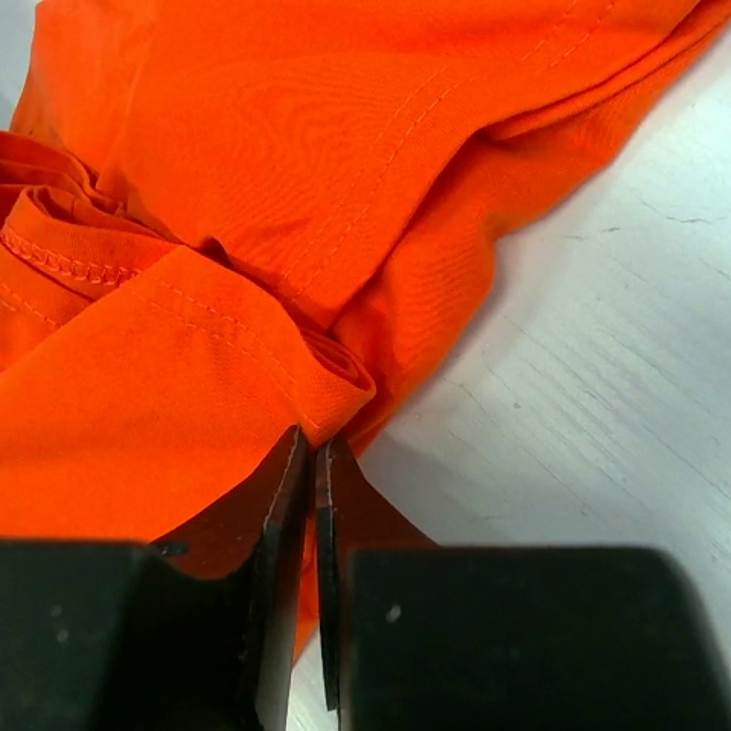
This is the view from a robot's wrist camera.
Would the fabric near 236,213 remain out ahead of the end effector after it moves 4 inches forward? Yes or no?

No.

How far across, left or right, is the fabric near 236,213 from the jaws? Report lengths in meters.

Left by 0.019 meters.

